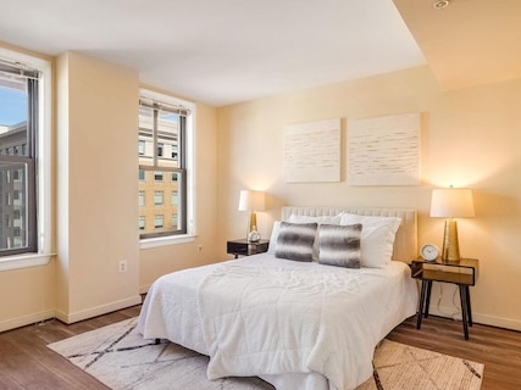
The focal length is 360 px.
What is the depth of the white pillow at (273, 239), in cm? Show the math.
Endpoints: (277, 220), (270, 253)
Actual size ≈ 36.3 cm
Size in the image = √((277 − 270)² + (253 − 220)²) = 34 px
Depth = focal length × actual size ÷ size in the image = 360 × 36.3 ÷ 34 = 384.4 cm
